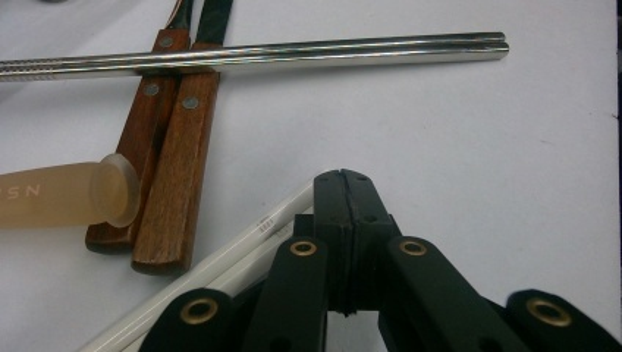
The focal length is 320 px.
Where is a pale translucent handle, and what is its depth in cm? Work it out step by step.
Pixel: (66, 197)
Endpoints: (70, 165), (71, 225)
Size in pixels = √((71 − 70)² + (225 − 165)²) = 60 px
Actual size ≈ 1.8 cm
Depth = focal length × actual size ÷ size in pixels = 320 × 1.8 ÷ 60 = 9.6 cm
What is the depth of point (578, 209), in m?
0.130
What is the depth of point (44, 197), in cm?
8.7
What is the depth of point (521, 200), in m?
0.130
